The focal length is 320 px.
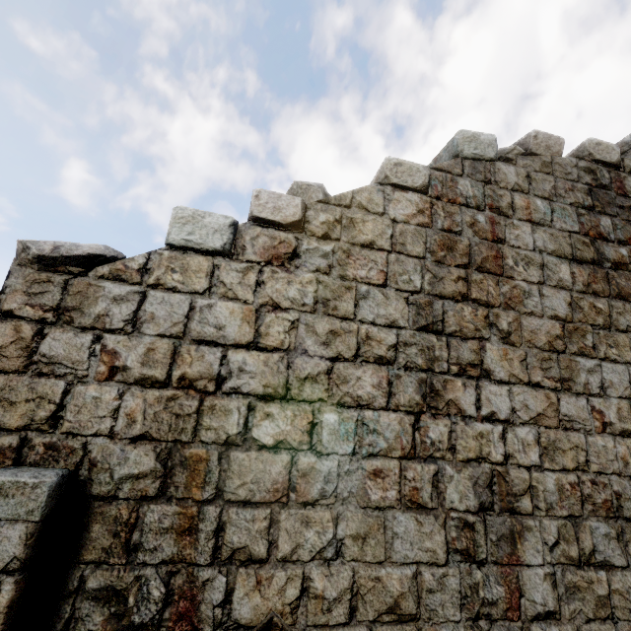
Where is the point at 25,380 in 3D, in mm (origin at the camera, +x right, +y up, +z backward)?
(-2506, -557, -2723)

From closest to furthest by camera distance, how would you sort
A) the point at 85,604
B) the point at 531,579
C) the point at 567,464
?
the point at 85,604, the point at 531,579, the point at 567,464

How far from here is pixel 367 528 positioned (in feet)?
10.1

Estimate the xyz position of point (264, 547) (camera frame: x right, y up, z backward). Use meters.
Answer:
(-0.46, -2.09, -2.84)

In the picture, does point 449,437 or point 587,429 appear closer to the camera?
point 449,437

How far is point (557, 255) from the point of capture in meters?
4.56

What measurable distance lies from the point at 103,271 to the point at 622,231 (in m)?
7.23

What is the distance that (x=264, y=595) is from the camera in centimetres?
275

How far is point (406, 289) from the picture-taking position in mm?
3867

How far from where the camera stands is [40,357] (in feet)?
9.16

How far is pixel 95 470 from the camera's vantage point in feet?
8.80

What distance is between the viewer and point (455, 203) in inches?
173

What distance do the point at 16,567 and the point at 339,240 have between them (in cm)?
390

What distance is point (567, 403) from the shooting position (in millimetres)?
3977

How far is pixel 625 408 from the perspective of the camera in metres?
4.14

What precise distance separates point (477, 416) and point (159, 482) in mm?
3397

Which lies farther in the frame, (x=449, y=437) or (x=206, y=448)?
(x=449, y=437)

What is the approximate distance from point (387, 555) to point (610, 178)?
657cm

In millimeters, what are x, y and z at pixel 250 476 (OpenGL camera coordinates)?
(-605, -1511, -2957)

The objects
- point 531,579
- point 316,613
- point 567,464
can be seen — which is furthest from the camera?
point 567,464

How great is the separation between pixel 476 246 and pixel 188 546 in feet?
15.3

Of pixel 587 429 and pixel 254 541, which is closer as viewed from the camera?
pixel 254 541

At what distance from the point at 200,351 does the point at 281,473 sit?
1.42 metres
